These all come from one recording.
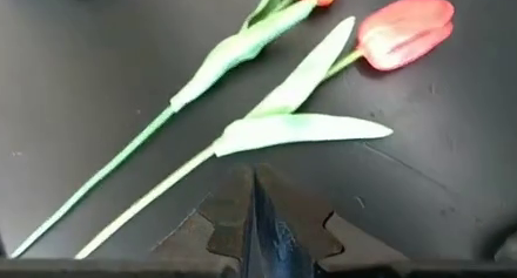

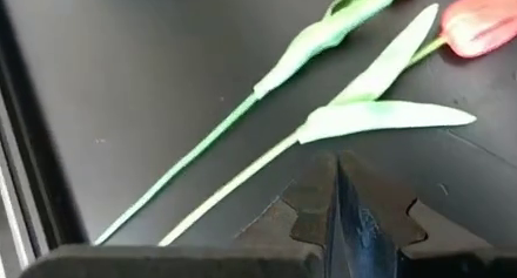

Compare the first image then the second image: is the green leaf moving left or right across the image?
right
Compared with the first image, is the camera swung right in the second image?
no
